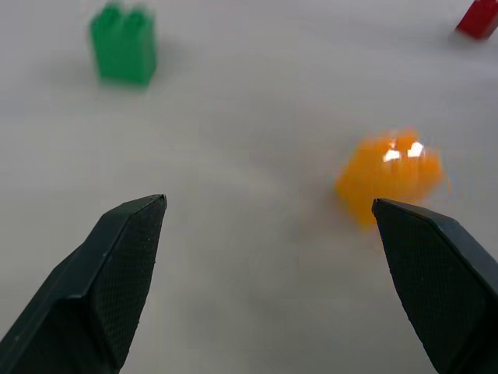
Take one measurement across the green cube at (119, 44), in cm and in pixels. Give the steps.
Physical size ≈ 4.0 cm
Opposite edges: (92, 44), (155, 44)
Apparent size = 155 - 92 = 63 px
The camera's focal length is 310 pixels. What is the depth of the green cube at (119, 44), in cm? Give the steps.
Depth = focal length · physical size / apparent size = 310 · 4.0 / 63 = 19.7 cm
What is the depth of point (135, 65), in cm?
20.2
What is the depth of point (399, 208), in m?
0.086
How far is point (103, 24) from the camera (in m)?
0.190
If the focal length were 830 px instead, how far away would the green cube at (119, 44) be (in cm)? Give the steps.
Depth = focal length · physical size / apparent size = 830 · 4.0 / 63 = 52.7 cm
